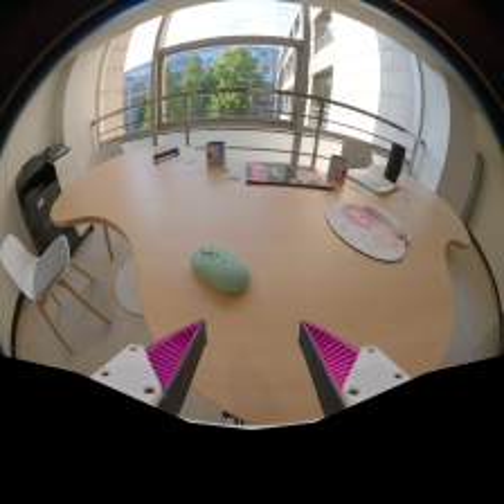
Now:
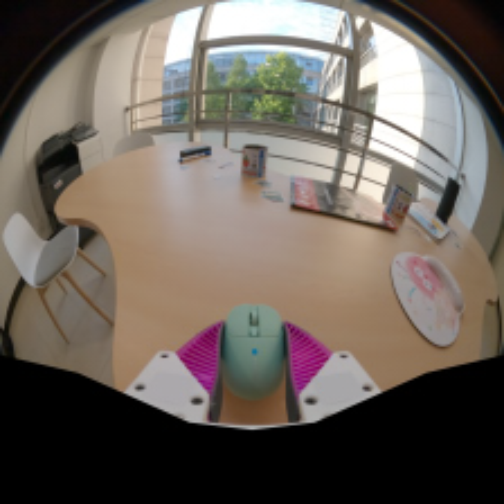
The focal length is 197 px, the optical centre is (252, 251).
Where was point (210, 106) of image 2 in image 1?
[170, 110]
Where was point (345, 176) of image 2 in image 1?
[302, 157]
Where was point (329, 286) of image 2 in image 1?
[276, 225]
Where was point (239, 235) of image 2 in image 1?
[211, 204]
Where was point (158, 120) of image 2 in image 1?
[121, 129]
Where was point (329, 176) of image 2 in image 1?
[287, 159]
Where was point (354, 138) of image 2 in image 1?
[307, 121]
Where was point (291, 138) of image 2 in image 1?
[248, 129]
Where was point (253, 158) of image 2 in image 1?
[214, 152]
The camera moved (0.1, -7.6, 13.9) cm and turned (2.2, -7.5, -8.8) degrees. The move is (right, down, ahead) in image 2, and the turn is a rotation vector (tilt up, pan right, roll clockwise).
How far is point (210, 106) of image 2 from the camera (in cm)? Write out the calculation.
Match in image 1: (170, 110)
Lens distortion: too large to triangulate
Depth: about 156.9 cm
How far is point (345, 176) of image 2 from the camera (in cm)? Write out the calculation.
Match in image 1: (302, 157)
Lens distortion: too large to triangulate
Depth: about 164.0 cm
